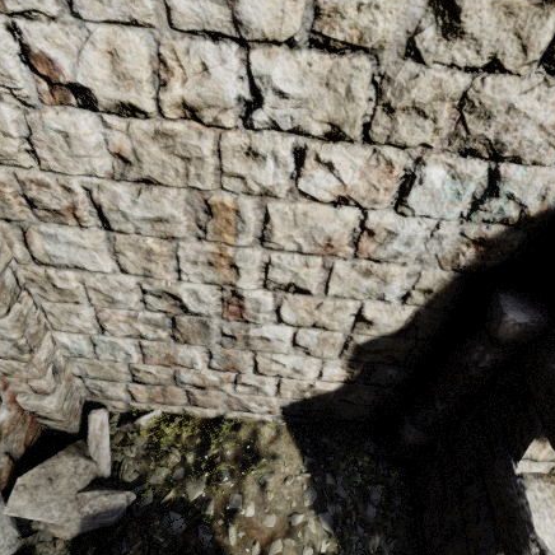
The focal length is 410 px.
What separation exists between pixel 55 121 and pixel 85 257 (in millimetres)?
1168

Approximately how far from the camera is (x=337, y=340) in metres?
3.80

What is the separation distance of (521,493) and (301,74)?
10.5ft

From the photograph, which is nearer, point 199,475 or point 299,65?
point 299,65

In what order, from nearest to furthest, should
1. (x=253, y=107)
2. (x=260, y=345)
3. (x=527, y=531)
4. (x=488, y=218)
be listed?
(x=253, y=107) < (x=488, y=218) < (x=527, y=531) < (x=260, y=345)

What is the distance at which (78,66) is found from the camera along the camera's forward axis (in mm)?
1989

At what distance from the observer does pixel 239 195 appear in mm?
2569

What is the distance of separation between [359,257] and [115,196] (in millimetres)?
1731

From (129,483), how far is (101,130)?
419cm

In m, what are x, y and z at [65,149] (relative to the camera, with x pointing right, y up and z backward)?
(-1.27, 0.78, -2.38)

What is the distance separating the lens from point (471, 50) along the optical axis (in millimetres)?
1803

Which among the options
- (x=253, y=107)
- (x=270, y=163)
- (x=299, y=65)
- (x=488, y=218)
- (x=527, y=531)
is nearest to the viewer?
(x=299, y=65)

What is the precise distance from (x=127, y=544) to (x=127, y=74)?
469 cm

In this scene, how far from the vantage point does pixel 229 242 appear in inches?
114

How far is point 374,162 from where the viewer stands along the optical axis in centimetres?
231

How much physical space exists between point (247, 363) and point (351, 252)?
1866mm

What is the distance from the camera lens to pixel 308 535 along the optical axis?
4.73 meters

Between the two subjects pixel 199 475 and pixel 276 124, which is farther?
pixel 199 475

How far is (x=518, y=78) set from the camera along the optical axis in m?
1.89

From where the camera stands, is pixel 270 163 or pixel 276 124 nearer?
pixel 276 124

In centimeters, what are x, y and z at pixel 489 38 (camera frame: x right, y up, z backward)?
(98, 111, -176)

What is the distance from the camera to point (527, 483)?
308 centimetres

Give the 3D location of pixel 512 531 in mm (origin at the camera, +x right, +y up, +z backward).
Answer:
(1676, -1781, -3112)
